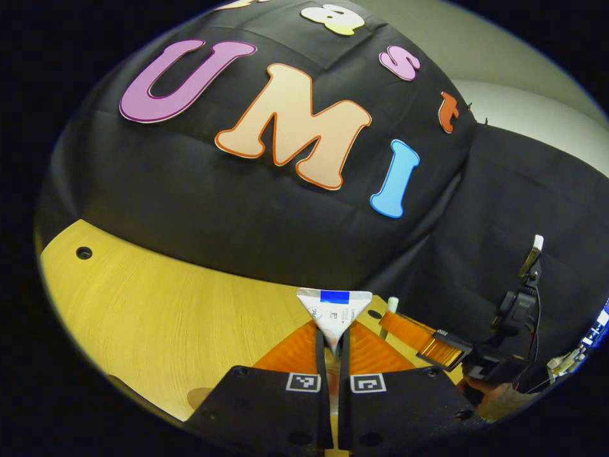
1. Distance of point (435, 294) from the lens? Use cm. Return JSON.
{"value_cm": 67.3}
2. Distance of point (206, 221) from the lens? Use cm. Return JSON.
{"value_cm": 43.9}
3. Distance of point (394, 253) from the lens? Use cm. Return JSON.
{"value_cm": 69.0}
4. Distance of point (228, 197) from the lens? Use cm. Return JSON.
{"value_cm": 43.8}
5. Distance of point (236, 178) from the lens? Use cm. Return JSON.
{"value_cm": 42.8}
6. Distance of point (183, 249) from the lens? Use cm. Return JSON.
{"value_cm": 44.1}
